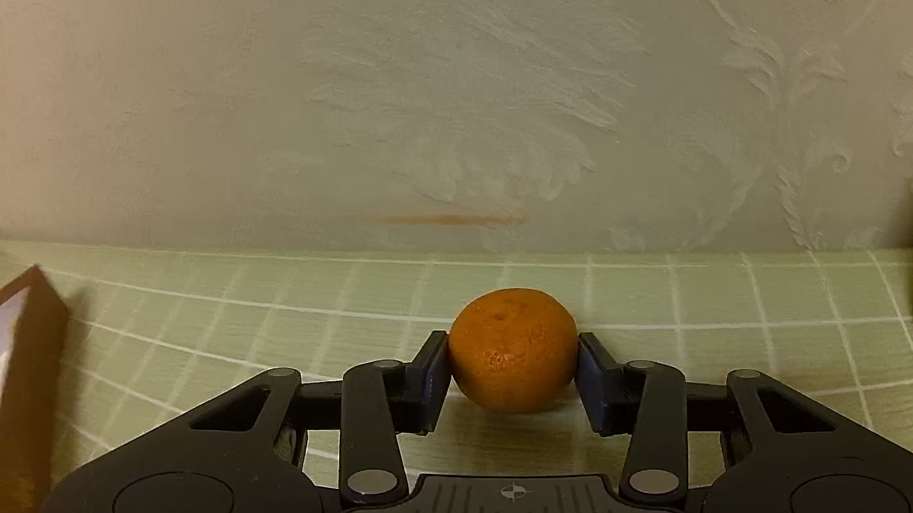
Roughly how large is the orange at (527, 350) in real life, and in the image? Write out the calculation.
Physical span ~ 3.4 cm
Edge pixels: (448, 350), (577, 350)
Span in pixels = 577 - 448 = 129 px
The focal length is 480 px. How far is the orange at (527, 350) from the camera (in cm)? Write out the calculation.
Depth = focal length * physical span / span in pixels = 480 * 3.4 / 129 = 12.7 cm
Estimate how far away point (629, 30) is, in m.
0.171
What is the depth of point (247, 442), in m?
0.061
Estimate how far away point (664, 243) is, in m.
0.227
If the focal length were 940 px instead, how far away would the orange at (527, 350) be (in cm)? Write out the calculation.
Depth = focal length * physical span / span in pixels = 940 * 3.4 / 129 = 24.8 cm
